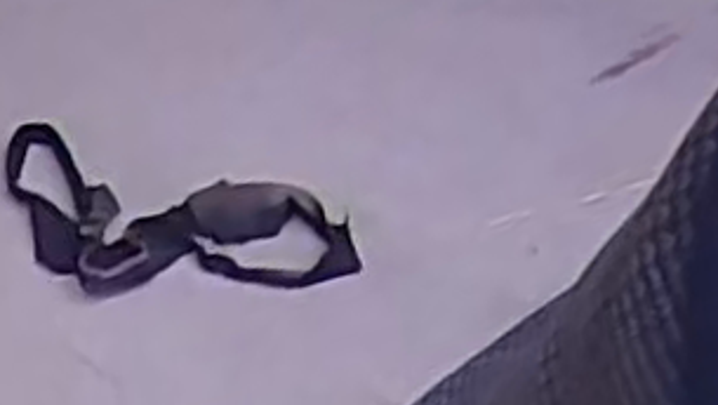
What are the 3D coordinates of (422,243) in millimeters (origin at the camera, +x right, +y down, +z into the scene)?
(56, 37, 1443)

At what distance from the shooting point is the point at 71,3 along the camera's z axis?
1724 mm

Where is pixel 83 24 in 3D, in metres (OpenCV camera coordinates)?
(-0.302, -0.196, 1.718)

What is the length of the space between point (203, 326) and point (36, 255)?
165 millimetres

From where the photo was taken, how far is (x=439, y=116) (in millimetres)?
1624

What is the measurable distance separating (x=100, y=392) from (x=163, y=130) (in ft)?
1.138

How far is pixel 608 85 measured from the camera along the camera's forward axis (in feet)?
5.598

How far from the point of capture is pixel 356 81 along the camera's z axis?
1646 millimetres

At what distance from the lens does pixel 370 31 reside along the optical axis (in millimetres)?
1729

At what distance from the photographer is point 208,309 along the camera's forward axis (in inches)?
52.81

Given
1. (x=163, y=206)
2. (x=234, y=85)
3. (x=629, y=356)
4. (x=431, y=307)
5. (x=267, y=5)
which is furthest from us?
(x=267, y=5)

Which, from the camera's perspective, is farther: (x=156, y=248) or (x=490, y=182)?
(x=490, y=182)

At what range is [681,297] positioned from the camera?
0.947 ft

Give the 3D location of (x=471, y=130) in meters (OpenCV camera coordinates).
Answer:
(0.111, -0.072, 1.607)

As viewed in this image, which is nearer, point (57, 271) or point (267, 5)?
point (57, 271)

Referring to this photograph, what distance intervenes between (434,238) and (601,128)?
281mm

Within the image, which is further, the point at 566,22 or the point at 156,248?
the point at 566,22

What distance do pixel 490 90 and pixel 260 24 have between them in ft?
0.845

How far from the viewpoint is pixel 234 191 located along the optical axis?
1.461m

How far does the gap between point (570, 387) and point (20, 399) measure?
93.0 cm

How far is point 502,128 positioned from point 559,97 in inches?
3.65

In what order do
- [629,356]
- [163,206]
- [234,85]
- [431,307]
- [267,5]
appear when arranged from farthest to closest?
[267,5], [234,85], [163,206], [431,307], [629,356]

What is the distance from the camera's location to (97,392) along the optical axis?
1.242 meters
